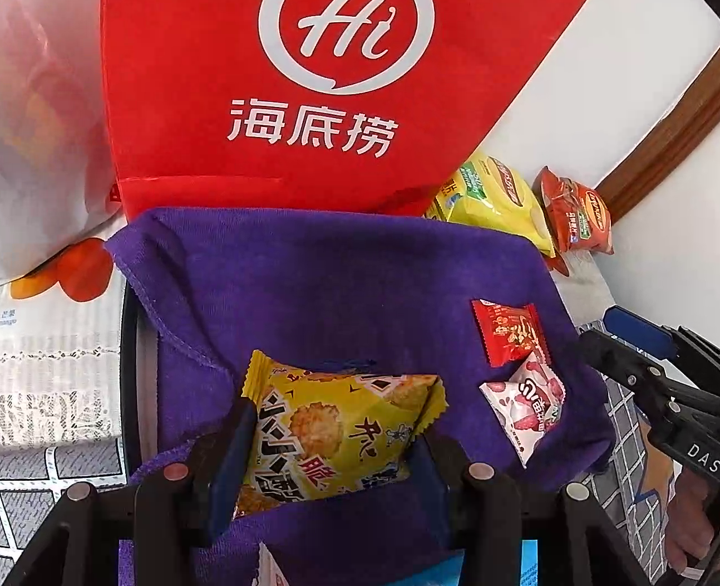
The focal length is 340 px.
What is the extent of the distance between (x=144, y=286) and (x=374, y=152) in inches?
5.89

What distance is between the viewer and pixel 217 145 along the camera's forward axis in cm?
16.2

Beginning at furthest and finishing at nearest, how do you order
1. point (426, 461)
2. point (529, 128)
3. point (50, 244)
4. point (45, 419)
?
point (529, 128) > point (50, 244) > point (45, 419) > point (426, 461)

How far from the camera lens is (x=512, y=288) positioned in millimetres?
285

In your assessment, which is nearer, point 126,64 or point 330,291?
point 126,64

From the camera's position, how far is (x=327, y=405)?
9.5 cm

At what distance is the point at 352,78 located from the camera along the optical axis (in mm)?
150

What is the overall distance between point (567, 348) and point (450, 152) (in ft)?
0.623

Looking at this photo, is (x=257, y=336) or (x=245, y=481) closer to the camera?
(x=245, y=481)

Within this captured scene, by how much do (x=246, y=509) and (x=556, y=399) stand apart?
0.222 m

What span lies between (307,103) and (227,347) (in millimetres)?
137

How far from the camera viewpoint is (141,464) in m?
0.107

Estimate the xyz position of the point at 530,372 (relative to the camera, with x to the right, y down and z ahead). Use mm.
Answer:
(124, 55, 221)

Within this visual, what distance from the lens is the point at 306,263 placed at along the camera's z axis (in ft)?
0.713

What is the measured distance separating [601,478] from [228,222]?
37.8cm

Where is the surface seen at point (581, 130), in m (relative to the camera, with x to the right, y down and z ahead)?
(0.311, -0.228, 0.362)

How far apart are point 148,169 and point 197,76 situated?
0.064 meters

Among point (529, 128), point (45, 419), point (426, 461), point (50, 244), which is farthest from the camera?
point (529, 128)

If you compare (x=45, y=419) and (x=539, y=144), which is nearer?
(x=45, y=419)

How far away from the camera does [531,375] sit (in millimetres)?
219

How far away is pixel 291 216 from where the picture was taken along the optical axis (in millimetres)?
202

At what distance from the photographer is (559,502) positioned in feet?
0.203

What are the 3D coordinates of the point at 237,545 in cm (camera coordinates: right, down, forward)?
(-5.4, 11.6, 11.9)
